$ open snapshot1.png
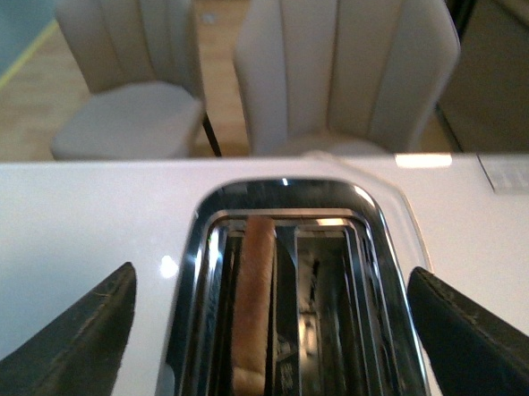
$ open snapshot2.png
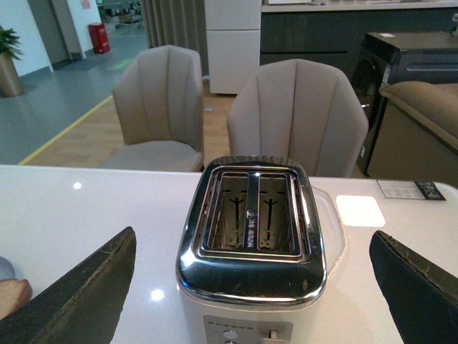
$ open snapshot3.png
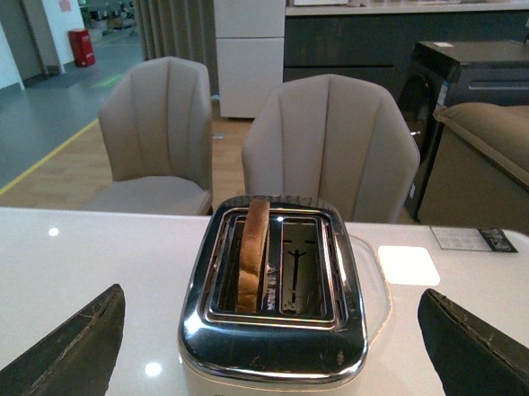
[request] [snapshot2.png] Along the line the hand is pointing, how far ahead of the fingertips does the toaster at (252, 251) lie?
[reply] approx. 13.4 cm
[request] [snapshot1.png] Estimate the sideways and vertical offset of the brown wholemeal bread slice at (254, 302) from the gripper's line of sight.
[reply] left by 0.1 cm, down by 8.0 cm
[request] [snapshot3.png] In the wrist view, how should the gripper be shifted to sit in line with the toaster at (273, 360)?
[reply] right by 1.4 cm, down by 14.3 cm
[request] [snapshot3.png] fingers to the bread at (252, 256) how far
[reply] approx. 21.9 cm
